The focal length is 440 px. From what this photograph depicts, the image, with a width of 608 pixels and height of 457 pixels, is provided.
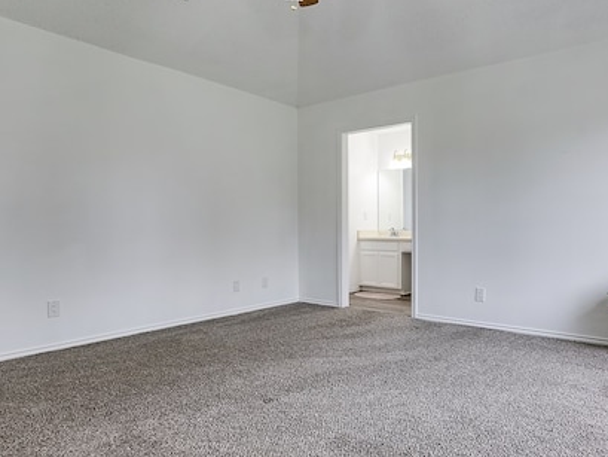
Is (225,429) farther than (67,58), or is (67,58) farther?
(67,58)

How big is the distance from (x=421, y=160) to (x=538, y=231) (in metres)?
1.29

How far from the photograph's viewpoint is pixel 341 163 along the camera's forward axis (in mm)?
4988

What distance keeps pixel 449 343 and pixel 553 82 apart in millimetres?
2289

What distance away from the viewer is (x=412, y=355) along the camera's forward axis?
313cm

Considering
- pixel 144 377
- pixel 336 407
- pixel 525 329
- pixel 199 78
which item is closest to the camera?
pixel 336 407

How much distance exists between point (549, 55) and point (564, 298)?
1998mm

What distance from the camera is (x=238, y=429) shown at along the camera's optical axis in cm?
207

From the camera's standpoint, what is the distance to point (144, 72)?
4.09 metres

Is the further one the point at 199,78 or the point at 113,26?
the point at 199,78

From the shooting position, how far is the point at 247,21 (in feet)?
12.7

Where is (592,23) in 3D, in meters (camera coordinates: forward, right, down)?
(3.05, 2.14, -1.52)

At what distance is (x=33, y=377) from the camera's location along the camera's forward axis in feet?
9.67

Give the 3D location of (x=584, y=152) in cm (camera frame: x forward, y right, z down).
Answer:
(327, 223, -60)

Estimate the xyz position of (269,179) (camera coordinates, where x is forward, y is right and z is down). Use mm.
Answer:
(5126, -362, -557)

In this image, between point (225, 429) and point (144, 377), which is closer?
point (225, 429)

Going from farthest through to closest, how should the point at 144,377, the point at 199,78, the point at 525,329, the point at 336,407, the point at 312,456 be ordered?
the point at 199,78 → the point at 525,329 → the point at 144,377 → the point at 336,407 → the point at 312,456

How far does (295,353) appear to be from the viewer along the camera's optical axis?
10.8ft

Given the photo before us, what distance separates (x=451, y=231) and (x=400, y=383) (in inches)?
74.4

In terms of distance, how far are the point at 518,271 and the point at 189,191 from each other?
10.2ft

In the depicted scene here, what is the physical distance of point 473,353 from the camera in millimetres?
3100

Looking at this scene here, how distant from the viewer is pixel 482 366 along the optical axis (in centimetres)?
280

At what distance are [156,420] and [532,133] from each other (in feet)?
11.2
